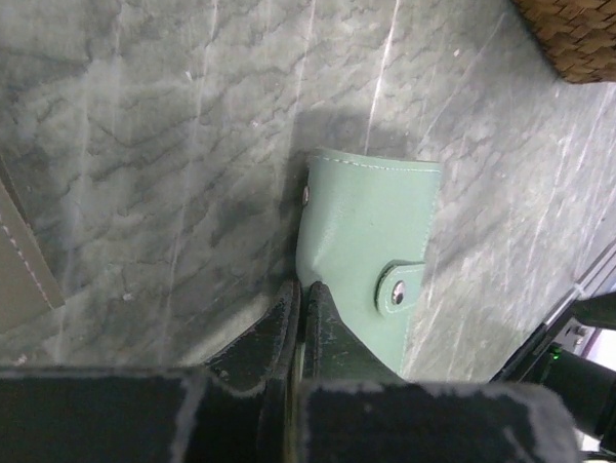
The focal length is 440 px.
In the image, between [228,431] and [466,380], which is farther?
[466,380]

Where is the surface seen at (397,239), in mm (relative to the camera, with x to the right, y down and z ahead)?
(34, 3, 165)

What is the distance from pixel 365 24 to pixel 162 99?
0.270 feet

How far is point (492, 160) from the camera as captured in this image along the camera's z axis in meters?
0.252

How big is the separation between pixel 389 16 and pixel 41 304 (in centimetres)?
14.9

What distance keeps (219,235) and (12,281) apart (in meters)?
0.061

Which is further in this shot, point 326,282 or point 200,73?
point 326,282

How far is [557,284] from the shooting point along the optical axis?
40.6cm

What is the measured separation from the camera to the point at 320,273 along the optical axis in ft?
0.483

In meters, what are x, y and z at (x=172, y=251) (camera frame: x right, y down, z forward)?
(-0.040, 0.006, 0.133)

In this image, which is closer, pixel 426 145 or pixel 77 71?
pixel 77 71

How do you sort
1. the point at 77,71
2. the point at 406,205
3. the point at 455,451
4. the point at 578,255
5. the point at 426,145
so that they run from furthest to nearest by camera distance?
1. the point at 578,255
2. the point at 426,145
3. the point at 406,205
4. the point at 77,71
5. the point at 455,451

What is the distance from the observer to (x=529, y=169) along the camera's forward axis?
0.959 feet

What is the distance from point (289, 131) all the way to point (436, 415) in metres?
0.128

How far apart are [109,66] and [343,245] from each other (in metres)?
0.085

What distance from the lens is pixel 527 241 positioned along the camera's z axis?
0.324m

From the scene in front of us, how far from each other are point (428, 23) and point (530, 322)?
29.7 centimetres

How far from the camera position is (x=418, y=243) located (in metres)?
0.175

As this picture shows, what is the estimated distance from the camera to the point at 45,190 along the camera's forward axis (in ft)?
0.350

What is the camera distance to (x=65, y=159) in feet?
0.353

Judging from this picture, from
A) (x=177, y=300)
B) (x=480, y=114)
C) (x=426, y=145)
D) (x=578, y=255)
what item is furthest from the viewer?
(x=578, y=255)

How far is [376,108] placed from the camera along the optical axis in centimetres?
17.6

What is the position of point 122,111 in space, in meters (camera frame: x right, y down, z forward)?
(-0.047, -0.030, 0.113)
